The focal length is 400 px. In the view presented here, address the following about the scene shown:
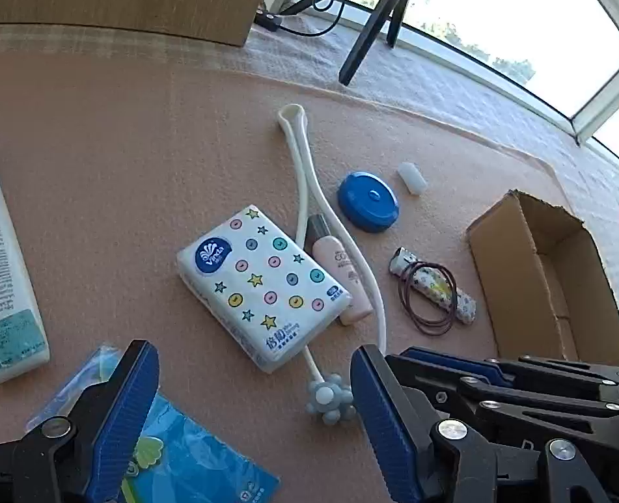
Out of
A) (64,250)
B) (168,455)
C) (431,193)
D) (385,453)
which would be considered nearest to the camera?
(385,453)

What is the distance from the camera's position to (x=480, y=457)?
2.66 inches

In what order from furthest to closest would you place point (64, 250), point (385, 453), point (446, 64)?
point (446, 64) → point (64, 250) → point (385, 453)

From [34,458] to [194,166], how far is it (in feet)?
0.729

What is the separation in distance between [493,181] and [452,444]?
0.443 metres

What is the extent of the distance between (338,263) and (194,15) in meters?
0.265

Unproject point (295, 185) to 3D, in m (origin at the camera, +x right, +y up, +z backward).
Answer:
(-0.010, 0.047, -0.286)

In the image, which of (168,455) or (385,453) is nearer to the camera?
(385,453)

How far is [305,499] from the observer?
18.0cm

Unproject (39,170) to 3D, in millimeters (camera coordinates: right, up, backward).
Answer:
(-162, 49, -198)

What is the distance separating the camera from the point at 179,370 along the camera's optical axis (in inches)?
7.31

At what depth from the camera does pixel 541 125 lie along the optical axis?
752mm

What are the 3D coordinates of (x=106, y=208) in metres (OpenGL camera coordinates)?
(-0.117, 0.025, -0.209)

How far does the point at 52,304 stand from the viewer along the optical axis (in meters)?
0.169

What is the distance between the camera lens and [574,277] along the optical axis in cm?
38.8

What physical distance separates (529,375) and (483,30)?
0.666 m

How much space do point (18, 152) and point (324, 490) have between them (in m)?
0.269

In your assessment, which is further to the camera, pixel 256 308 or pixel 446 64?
pixel 446 64

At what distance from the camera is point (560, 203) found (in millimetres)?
545

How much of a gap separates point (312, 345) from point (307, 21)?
1.314 feet

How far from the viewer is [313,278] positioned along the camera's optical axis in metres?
0.210

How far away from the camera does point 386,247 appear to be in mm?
299

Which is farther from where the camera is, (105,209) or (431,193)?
(431,193)
